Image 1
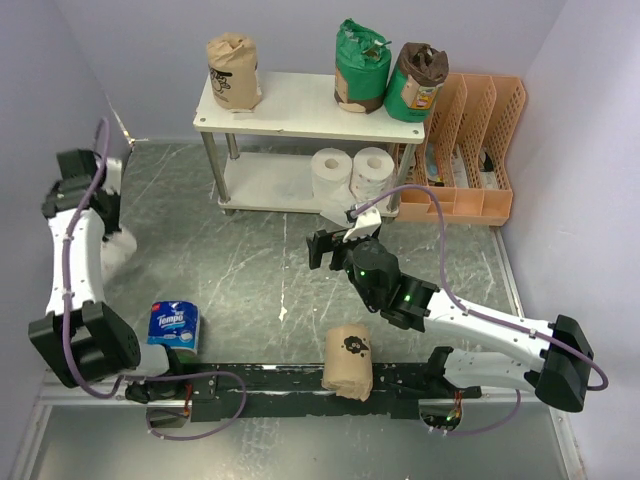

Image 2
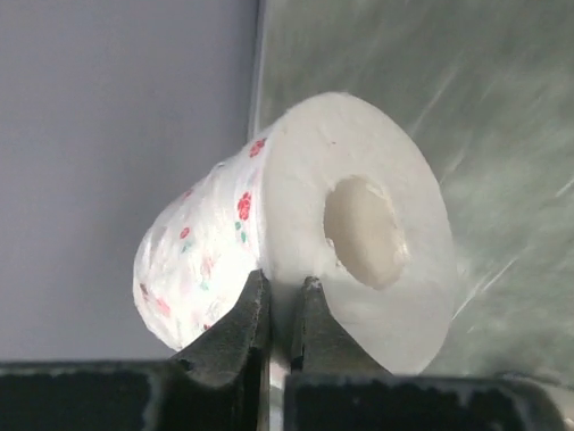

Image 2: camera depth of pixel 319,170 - 16 centimetres.
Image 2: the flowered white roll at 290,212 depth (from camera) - 15 centimetres.
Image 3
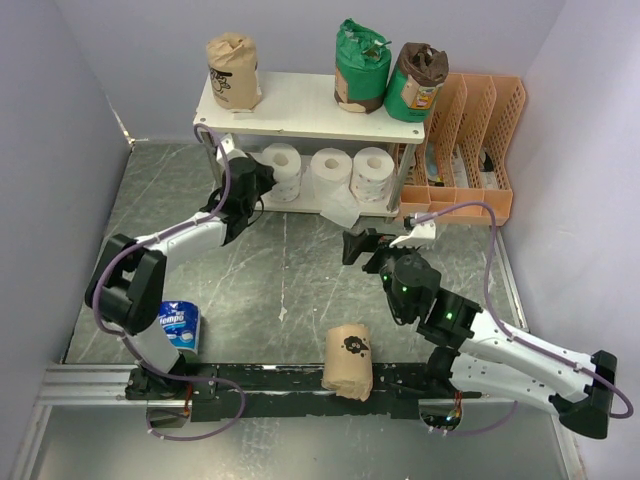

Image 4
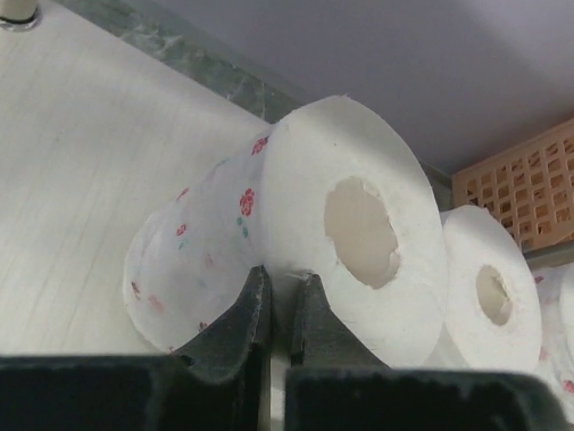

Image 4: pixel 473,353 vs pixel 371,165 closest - Pixel 371,165.
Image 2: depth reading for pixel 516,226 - 29 centimetres.
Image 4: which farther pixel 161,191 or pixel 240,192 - Pixel 161,191.
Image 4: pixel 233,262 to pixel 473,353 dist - 15 centimetres.
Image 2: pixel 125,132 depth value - 25 centimetres.
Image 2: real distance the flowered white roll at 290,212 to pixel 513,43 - 20 centimetres.
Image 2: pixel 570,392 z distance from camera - 30 centimetres.
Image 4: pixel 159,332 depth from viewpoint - 20 centimetres.
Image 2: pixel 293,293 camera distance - 14 centimetres.
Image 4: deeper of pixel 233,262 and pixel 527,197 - Pixel 527,197.
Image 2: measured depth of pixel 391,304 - 16 centimetres.
